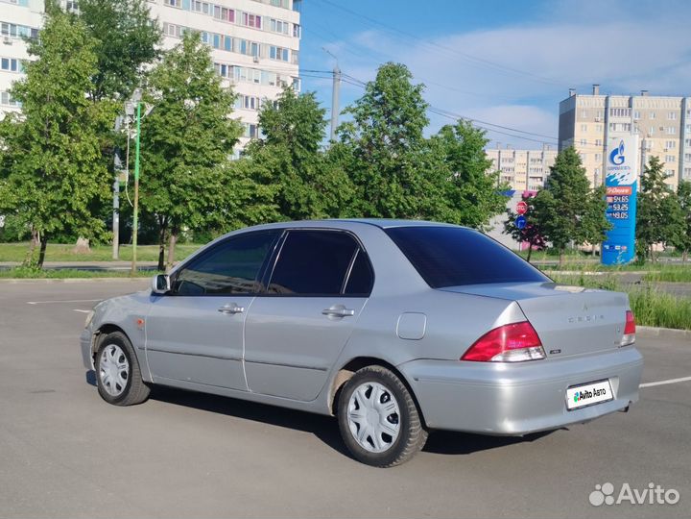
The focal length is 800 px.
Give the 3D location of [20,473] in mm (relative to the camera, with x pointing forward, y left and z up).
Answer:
(5285, 2134, -1403)

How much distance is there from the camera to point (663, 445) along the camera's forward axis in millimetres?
6234

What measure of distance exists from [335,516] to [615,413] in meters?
3.86

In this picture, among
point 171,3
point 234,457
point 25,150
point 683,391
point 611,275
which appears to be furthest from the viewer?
point 171,3

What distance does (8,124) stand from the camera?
29359 millimetres

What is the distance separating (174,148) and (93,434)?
27168 millimetres

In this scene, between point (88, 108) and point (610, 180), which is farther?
point (610, 180)

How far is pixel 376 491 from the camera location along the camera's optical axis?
4965 mm

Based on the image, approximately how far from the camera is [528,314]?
510cm

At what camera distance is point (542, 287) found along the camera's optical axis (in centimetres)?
562

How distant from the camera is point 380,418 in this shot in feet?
18.0

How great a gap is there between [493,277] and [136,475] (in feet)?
9.24

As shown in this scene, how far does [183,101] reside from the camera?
108 feet

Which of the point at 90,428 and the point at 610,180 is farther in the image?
the point at 610,180

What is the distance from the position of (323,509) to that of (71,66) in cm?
2857

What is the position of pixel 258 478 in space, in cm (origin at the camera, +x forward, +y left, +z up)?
(525, 57, -142)

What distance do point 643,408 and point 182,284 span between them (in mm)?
4477

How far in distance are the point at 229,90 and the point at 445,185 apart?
11735mm

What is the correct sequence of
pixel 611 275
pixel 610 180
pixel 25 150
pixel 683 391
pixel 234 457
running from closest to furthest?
pixel 234 457 → pixel 683 391 → pixel 611 275 → pixel 25 150 → pixel 610 180

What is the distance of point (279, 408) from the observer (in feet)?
24.4

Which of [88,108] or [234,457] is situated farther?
[88,108]

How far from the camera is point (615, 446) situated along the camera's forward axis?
20.3 ft

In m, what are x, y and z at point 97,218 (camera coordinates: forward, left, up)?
(31.27, 9.64, 1.59)
